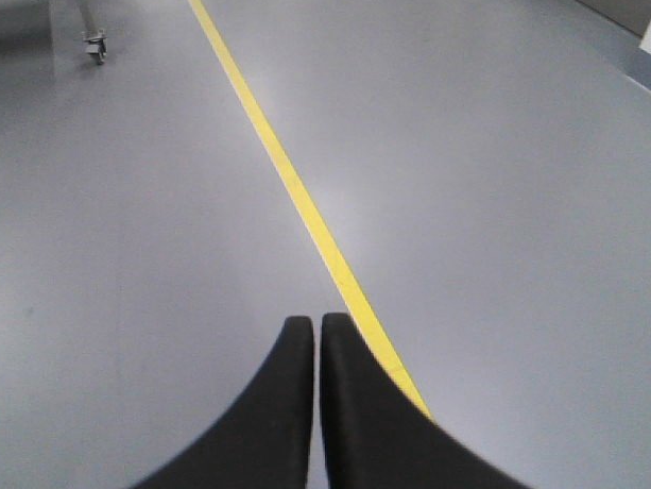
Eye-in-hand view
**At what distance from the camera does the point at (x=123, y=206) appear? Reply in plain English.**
It's 1.5m away.

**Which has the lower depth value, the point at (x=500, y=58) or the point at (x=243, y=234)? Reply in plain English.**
the point at (x=243, y=234)

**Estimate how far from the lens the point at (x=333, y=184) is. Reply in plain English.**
1.6m from the camera.

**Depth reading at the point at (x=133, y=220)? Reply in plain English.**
1.5m from the camera.

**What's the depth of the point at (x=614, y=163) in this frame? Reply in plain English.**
Roughly 1.7m.

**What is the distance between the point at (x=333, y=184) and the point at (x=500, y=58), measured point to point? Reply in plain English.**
Approximately 1.0m.

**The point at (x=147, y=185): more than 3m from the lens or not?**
Nope.

